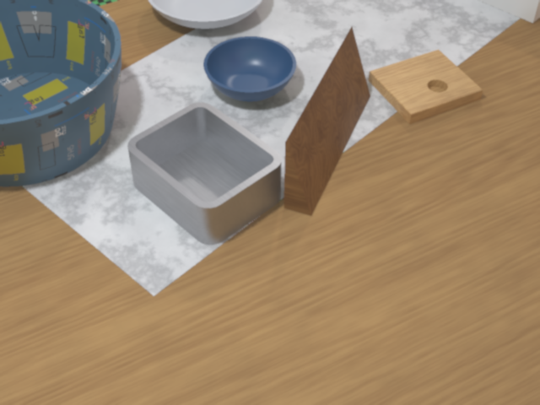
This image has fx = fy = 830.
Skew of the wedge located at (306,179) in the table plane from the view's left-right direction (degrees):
68
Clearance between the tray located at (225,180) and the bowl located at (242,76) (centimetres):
3.8
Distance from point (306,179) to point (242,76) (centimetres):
16.4
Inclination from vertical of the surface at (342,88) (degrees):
18
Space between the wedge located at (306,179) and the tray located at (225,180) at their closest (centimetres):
0.6
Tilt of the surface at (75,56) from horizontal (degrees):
75
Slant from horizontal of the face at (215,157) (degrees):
0
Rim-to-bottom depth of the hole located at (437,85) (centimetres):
0.8
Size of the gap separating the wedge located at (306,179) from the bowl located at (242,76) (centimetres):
4.0
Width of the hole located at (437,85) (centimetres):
1.8
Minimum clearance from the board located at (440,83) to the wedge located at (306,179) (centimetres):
1.0
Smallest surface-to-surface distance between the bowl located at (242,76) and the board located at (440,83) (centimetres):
6.8
